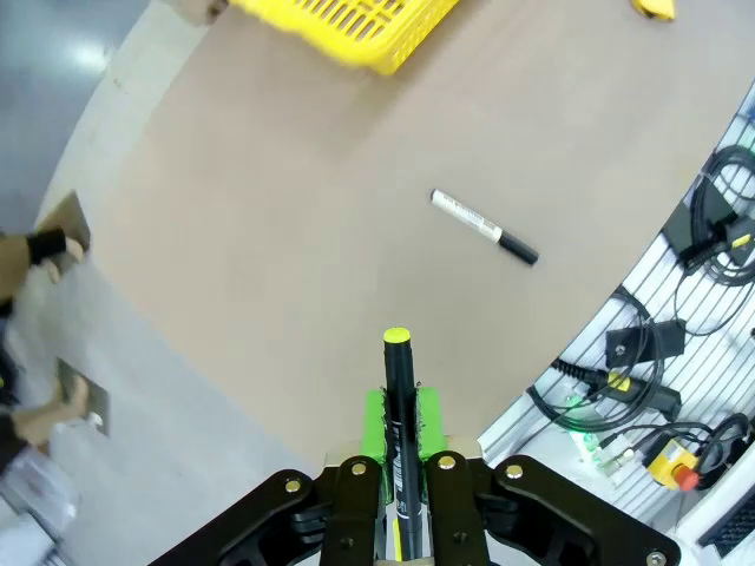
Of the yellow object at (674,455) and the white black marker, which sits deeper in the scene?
yellow object
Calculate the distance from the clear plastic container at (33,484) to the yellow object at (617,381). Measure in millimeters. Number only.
3051
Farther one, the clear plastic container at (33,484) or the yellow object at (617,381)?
clear plastic container
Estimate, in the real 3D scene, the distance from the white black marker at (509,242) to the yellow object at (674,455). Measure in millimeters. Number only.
509
